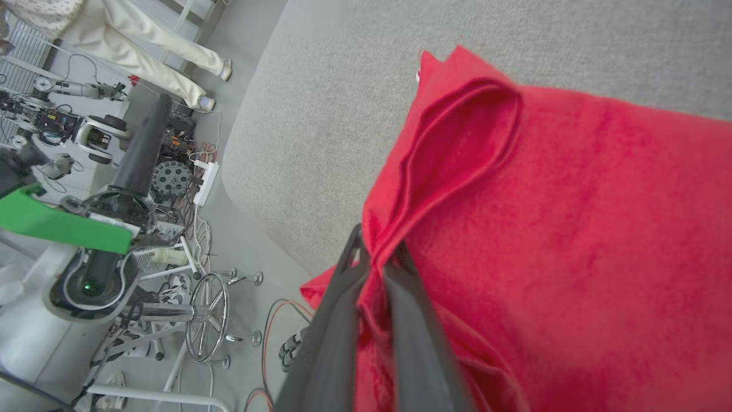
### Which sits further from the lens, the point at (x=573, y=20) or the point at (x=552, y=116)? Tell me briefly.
The more distant is the point at (x=573, y=20).

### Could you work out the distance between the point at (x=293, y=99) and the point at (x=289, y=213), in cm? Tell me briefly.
Best guess: 14.1 cm.

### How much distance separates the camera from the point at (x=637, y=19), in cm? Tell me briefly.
That's 13.4 cm.

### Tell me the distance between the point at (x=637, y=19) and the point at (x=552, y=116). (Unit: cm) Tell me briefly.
I get 8.4 cm.

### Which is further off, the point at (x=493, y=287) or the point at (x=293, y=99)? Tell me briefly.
The more distant is the point at (x=293, y=99).

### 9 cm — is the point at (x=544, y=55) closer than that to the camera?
no

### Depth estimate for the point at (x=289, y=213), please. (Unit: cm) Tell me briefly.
31.1 cm from the camera.

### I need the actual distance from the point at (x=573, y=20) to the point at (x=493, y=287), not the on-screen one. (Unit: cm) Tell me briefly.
Looks like 15.8 cm.

